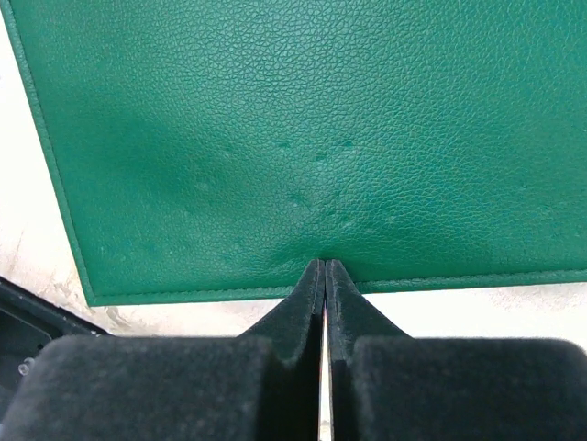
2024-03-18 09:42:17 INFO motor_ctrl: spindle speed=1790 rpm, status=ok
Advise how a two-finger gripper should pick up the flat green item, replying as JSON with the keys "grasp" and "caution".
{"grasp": "pinch it by a stitched edge", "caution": "close gently so the textured surface isn't scratched or dented"}
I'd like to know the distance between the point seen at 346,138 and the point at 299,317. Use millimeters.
69 mm
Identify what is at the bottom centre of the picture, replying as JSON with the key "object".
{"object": "black gripper fingers"}
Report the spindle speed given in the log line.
1790 rpm
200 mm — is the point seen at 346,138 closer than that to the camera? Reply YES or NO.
YES
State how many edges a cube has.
12 edges
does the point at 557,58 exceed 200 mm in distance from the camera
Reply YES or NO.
NO
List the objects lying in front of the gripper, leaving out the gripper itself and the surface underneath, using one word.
Mat
